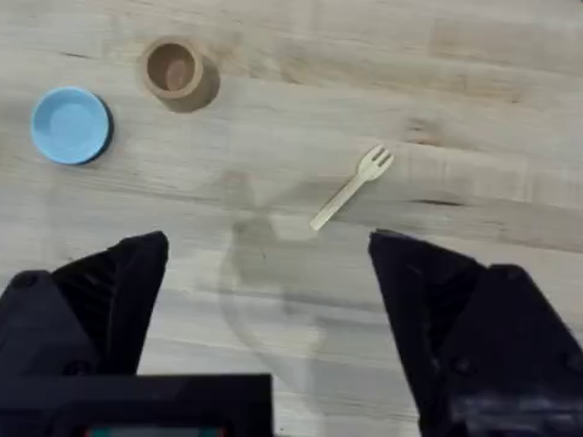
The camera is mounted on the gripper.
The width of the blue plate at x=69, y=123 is 7.9 cm.
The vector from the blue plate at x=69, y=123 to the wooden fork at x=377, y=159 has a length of 31.8 cm.
